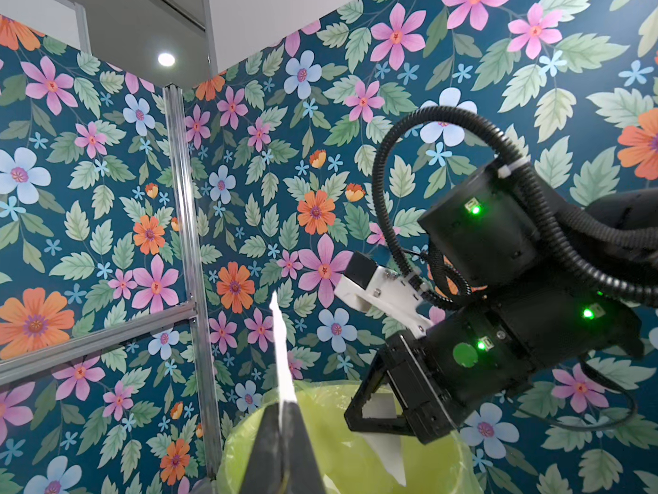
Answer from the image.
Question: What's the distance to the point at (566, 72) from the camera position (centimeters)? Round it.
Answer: 51 centimetres

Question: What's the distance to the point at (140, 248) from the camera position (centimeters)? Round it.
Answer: 67 centimetres

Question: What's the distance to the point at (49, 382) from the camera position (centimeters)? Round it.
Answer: 49 centimetres

